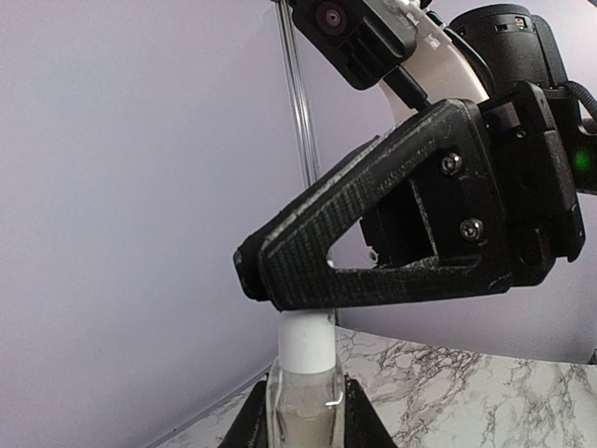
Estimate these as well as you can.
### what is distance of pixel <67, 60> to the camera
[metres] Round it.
0.38 m

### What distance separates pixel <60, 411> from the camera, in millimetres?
368 mm

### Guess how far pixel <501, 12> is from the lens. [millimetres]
123 mm

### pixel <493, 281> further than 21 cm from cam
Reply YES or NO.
NO

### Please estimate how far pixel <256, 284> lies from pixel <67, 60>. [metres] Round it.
0.58 m

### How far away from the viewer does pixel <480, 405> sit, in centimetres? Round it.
45 cm

